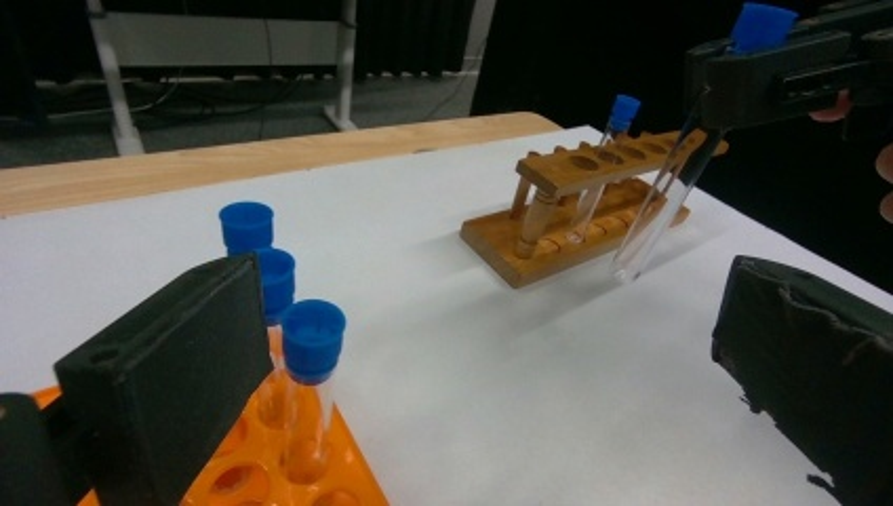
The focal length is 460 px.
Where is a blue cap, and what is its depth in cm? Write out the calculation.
Pixel: (314, 321)
Edge pixels: (313, 300), (313, 384)
Apparent size = 384 - 300 = 84 px
Real size ~ 2.3 cm
Depth = focal length * real size / apparent size = 460 * 2.3 / 84 = 12.6 cm
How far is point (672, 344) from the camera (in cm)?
31.4
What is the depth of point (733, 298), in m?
0.077
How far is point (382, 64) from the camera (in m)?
2.377
